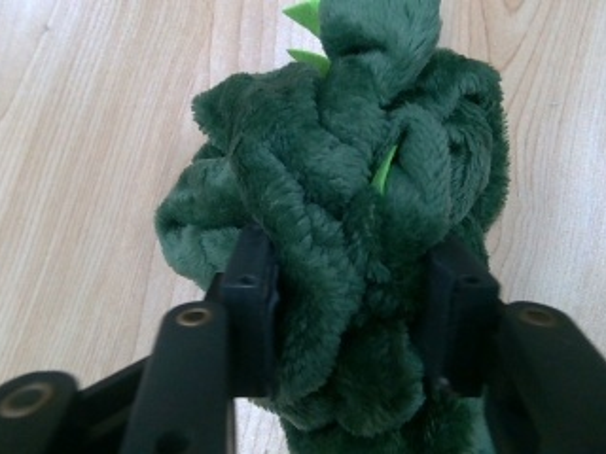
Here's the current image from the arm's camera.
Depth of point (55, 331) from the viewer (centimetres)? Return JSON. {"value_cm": 18.1}
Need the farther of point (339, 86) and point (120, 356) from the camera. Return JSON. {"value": "point (120, 356)"}
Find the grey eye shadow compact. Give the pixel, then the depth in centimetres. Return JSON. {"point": null, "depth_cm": null}
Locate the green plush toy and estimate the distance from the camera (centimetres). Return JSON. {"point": [351, 180], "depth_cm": 8.9}
